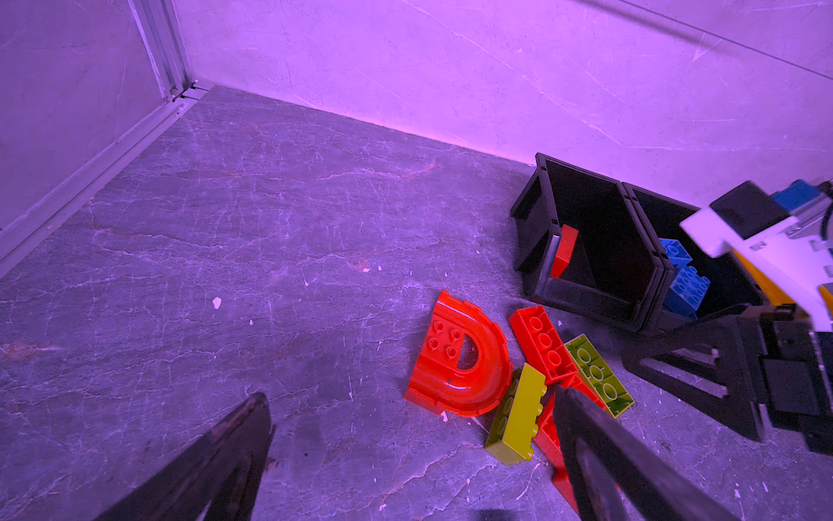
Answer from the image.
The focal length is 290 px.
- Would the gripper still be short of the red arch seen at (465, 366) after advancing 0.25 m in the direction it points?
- No.
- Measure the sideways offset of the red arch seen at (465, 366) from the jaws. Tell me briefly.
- It's 0.046 m right.
